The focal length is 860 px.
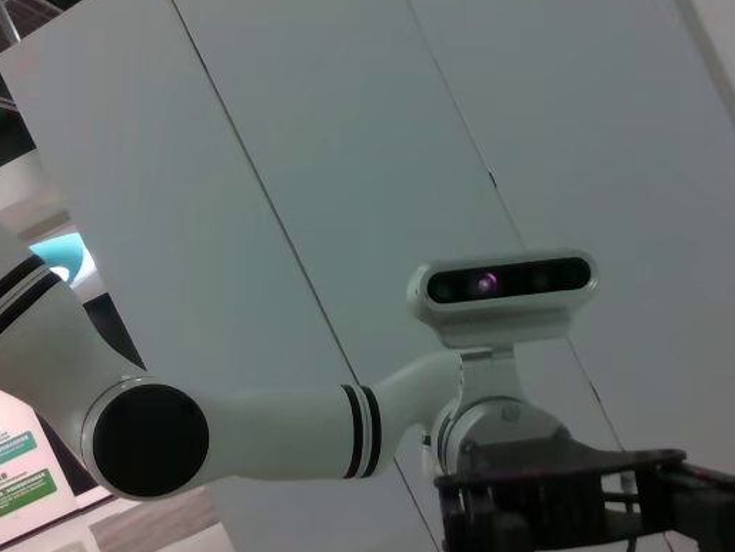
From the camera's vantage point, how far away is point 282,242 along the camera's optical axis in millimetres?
1372

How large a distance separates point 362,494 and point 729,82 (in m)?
0.818

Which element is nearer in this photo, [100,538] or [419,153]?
[419,153]

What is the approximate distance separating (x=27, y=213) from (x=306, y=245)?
3156mm

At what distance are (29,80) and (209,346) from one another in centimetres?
54.5

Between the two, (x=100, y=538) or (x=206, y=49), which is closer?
(x=206, y=49)

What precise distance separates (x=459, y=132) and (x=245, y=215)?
36.3cm

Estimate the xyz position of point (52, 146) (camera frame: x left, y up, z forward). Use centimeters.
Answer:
(52.6, 21.6, 145.9)

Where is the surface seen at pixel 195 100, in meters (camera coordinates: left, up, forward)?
(0.276, 0.281, 1.393)

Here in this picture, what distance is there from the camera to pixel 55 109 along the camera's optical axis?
1.456 meters

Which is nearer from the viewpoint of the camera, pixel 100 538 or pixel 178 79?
pixel 178 79

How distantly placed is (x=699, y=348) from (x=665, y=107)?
13.71 inches

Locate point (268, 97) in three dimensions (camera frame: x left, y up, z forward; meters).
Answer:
(0.156, 0.281, 1.367)

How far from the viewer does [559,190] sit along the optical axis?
50.49 inches

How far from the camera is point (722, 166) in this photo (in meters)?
1.229

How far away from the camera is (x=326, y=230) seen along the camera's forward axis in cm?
135.5

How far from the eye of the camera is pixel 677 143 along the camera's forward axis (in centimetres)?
124.3

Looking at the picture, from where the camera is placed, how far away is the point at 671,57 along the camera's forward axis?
124.1 centimetres

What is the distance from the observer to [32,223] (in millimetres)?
4229

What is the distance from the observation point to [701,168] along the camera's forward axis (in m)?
1.236

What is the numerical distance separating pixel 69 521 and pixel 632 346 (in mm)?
4231
